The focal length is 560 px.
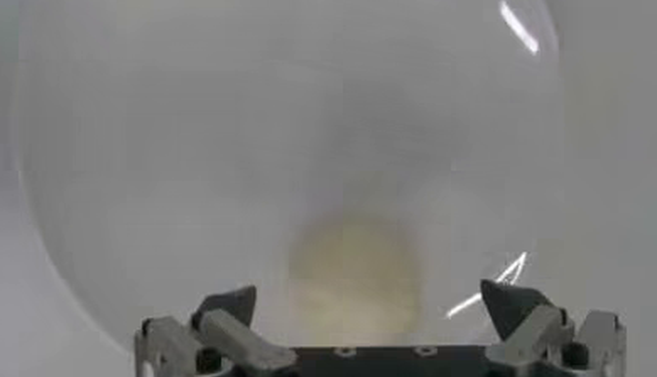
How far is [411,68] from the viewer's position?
1.089 feet

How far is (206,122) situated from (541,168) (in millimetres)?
212

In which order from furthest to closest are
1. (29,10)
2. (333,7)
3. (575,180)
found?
1. (575,180)
2. (333,7)
3. (29,10)

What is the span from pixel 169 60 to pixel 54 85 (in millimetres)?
57

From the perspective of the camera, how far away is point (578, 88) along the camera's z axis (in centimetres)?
37.3

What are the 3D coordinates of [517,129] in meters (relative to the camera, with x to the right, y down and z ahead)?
(0.120, -0.037, 0.347)

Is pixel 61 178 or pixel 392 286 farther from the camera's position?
pixel 392 286

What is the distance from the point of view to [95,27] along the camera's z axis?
0.278 metres

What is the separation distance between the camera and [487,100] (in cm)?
34.2

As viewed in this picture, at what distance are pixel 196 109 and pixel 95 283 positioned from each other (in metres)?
0.106

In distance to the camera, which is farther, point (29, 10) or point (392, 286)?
point (392, 286)

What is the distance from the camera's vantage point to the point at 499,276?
36.1cm

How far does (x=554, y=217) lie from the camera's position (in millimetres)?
374

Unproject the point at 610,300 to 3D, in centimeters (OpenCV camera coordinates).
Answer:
(20.7, 8.2, 40.3)

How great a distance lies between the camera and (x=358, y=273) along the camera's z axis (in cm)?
33.9

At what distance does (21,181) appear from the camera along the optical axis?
0.277 m

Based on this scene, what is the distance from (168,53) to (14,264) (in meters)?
0.135

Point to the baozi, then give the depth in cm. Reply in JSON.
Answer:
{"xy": [355, 274], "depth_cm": 33.8}
